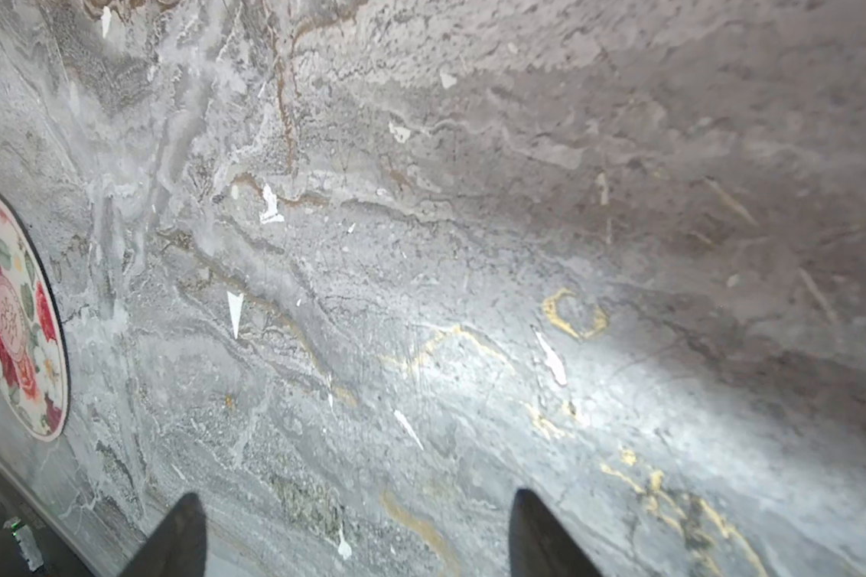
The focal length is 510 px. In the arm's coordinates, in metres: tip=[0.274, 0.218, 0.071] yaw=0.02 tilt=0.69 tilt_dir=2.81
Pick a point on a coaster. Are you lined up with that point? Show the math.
Coaster: at (11, 298)
Going straight down, the gripper lands at: (501, 386)
Error right in the picture ≈ -0.367 m
Error up in the picture ≈ -0.064 m (as if seen from straight overhead; perspective puts the point's pixel above the landing spot)
Picture right, in the arm's axes = (cos(yaw), sin(yaw)) = (cos(0.02), sin(0.02)) = (1.000, 0.020)
Picture up, in the arm's axes = (-sin(yaw), cos(yaw)) = (-0.020, 1.000)
Move = error right · picture right + error up · picture up = -0.367 · (1.000, 0.020) + (-0.064) · (-0.020, 1.000) = (-0.366, -0.071) m
Goal = tip + move = (0.274, 0.218) + (-0.366, -0.071) = (-0.092, 0.147) m
Length of the move = √((-0.366)² + (-0.071)²) = 0.373 m
Lined up (within 0.02 m)? 0.373 ≥ 0.02, so no
